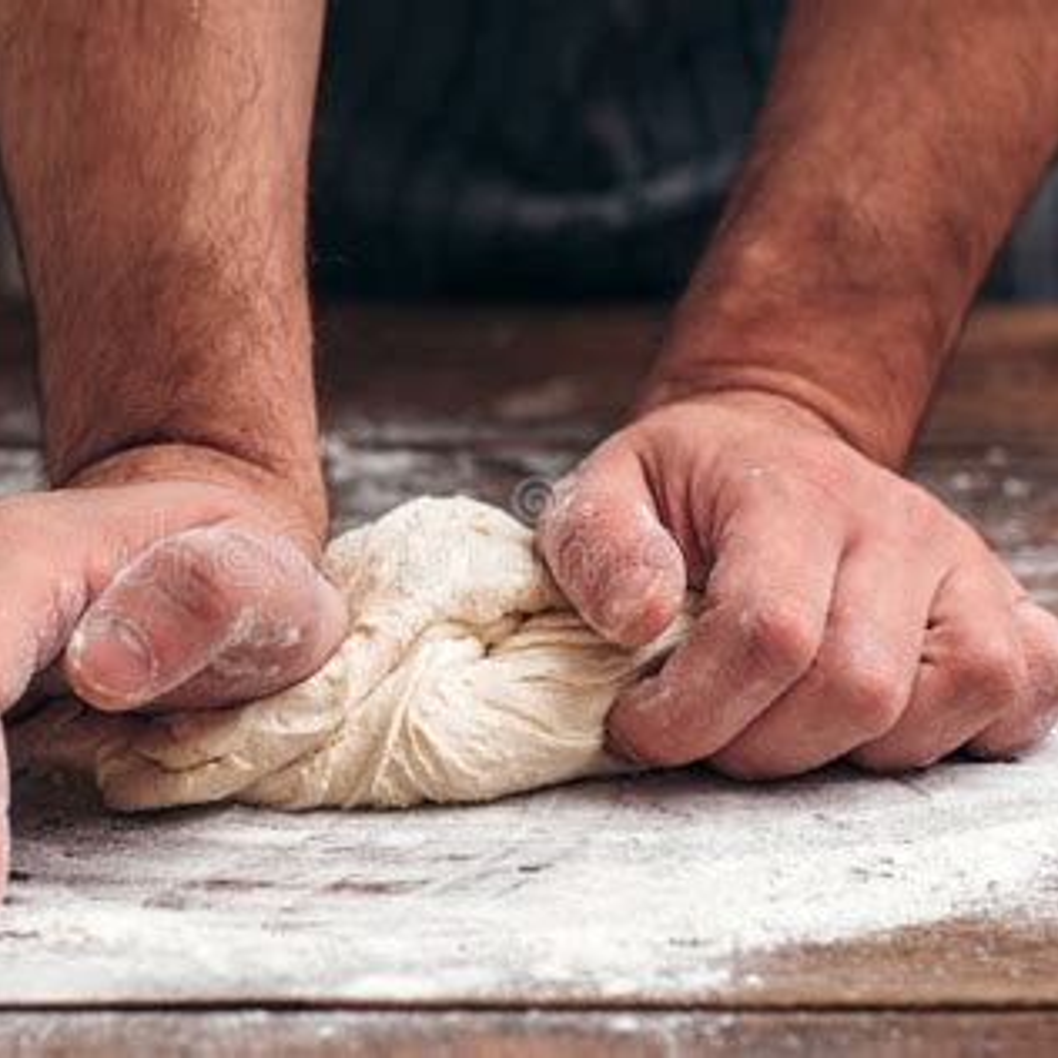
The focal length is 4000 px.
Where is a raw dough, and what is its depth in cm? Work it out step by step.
Pixel: (390, 688)
Opposite edges: (35, 761), (684, 614)
Span in the image = sqrt((684 - 35)^2 + (761 - 614)^2) = 665 px
True span: about 17.0 cm
Depth = focal length * true span / span in the image = 4000 * 17.0 / 665 = 102.3 cm
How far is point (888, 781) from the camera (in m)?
1.027
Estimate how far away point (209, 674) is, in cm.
99.5
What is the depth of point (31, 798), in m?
1.019
